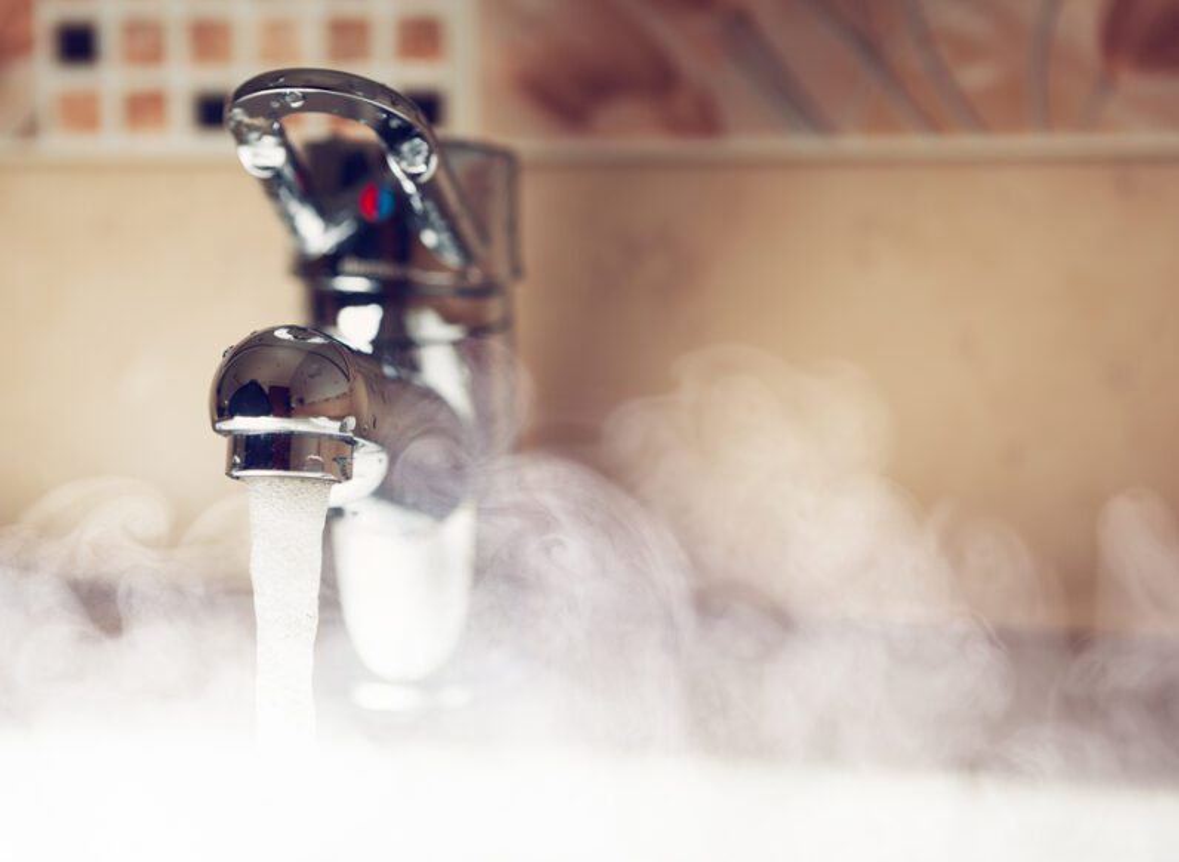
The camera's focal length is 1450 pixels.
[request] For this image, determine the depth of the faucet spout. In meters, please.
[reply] ~0.288 m
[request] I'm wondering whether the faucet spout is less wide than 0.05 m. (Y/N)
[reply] Y
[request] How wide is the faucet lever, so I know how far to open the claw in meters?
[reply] ~0.040 m
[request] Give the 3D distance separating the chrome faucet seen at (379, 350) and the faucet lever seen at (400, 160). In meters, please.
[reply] ~0.062 m
